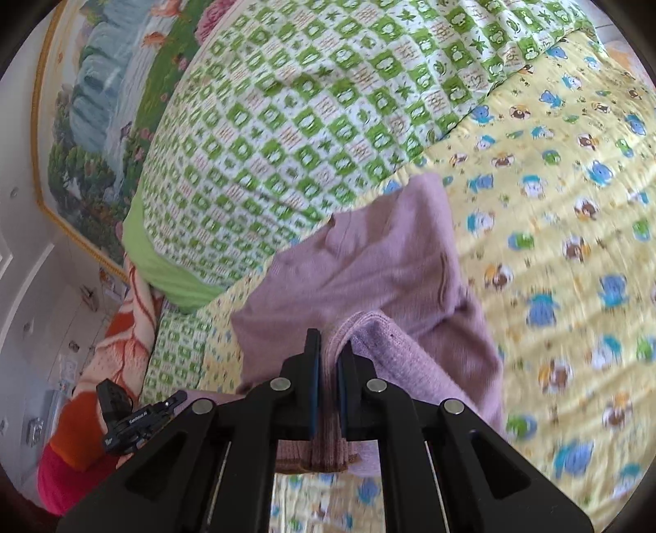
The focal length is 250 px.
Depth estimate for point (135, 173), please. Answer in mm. 713 mm
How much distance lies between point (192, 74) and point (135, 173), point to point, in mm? 531 mm
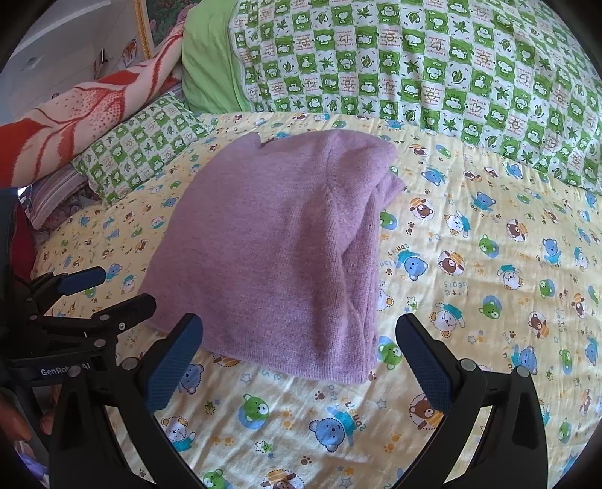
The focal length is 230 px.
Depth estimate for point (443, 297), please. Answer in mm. 186 mm
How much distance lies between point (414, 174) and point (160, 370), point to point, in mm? 321 mm
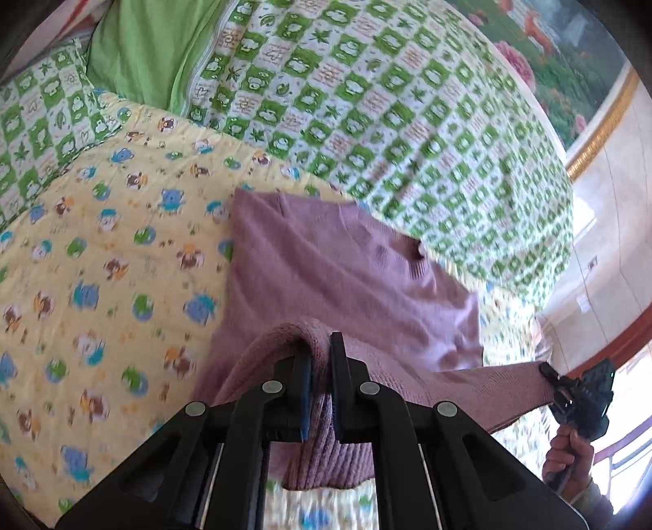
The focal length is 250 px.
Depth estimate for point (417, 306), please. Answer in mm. 391 mm
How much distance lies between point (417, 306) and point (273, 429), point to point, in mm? 369 mm
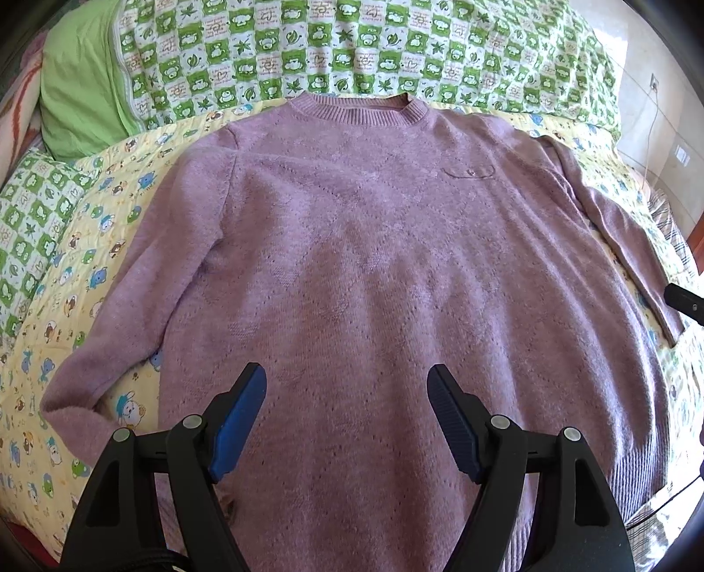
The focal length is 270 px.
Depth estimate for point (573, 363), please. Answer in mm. 168 mm
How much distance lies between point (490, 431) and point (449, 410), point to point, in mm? 20 mm
